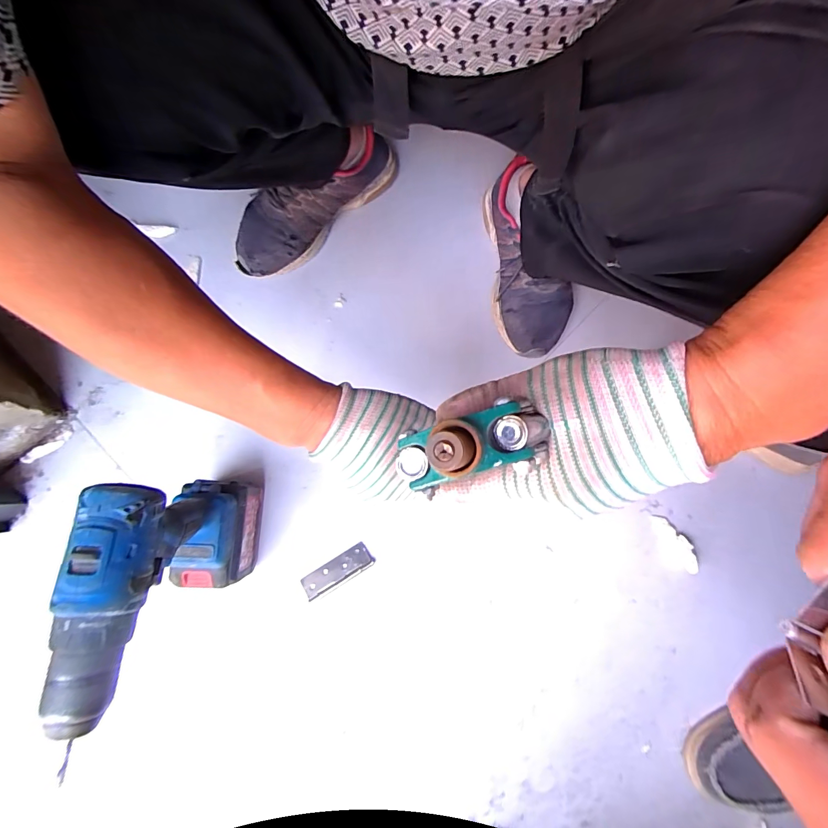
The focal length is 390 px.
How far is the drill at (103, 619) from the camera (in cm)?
37.5
